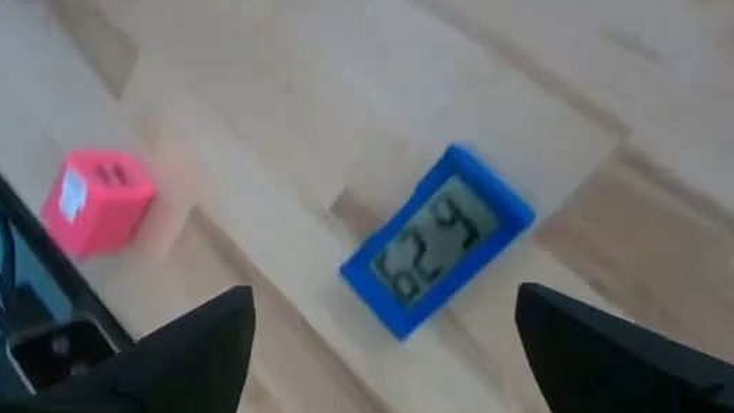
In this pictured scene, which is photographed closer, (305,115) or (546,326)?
(546,326)

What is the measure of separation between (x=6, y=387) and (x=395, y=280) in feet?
0.640

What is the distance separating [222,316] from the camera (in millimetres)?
83

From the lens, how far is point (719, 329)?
5.25 inches

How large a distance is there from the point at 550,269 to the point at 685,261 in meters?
0.037

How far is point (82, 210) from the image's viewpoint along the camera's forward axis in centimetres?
19.9

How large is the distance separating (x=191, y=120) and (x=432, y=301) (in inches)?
5.47

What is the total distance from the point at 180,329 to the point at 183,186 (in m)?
0.156

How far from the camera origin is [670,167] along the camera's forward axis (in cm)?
13.4

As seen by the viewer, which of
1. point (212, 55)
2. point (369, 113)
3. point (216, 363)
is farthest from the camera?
point (212, 55)

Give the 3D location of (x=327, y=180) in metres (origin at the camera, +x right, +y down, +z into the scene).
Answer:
(-0.016, -0.010, 0.183)

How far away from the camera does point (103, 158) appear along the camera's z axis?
21.6 cm

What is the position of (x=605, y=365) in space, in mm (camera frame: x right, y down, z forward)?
(40, 27, 76)

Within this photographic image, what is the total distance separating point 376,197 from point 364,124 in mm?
28

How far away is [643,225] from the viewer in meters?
0.139

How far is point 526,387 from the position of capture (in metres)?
0.159

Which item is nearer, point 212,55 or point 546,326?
point 546,326

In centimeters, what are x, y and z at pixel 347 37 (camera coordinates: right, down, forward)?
(-0.8, -6.4, 17.3)

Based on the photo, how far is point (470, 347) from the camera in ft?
0.543

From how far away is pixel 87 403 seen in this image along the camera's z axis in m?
0.052

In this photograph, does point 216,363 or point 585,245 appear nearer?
point 216,363

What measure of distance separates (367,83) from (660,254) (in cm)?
11.2

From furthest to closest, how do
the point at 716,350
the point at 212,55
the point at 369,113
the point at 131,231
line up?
the point at 131,231 → the point at 212,55 → the point at 369,113 → the point at 716,350
